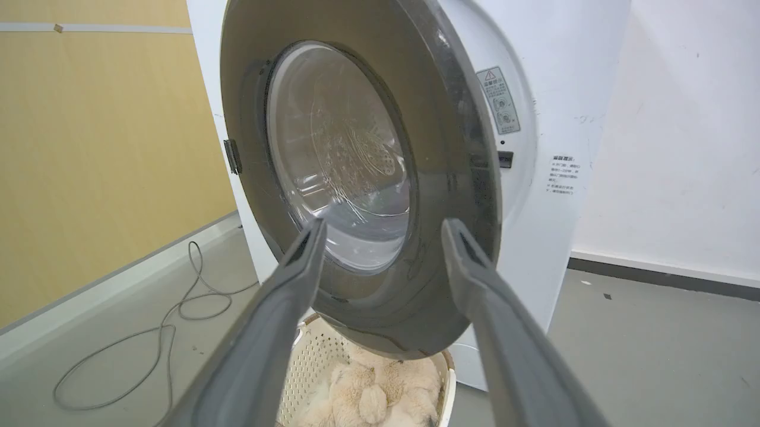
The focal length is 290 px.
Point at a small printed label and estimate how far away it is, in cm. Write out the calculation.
Pixel: (489, 76)
Edges: (488, 69), (511, 132)
Apparent size = sqrt((511 - 488)^2 + (132 - 69)^2) = 67 px
True size ≈ 8.1 cm
Depth = focal length * true size / apparent size = 290 * 8.1 / 67 = 35.1 cm
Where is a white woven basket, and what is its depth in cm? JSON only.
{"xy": [317, 353], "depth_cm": 60.3}
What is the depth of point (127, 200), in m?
0.91
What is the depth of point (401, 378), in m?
0.47
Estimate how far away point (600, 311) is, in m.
0.75
